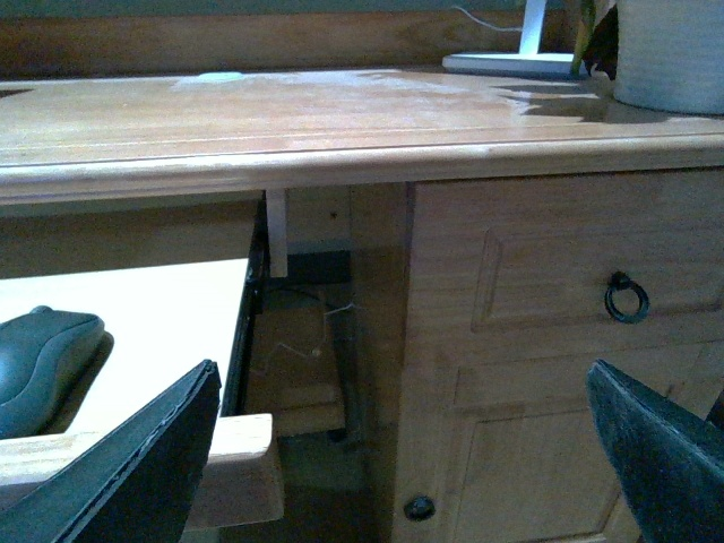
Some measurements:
How far does the pale pull-out tray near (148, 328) sit from the gripper fingertips? (Unit: millimeters)
214 mm.
gripper pushed 200 mm where it points... still short of the mouse?
No.
Estimate the left/right move needed to align the gripper with the mouse. (Unit: millimeters)
156 mm left.
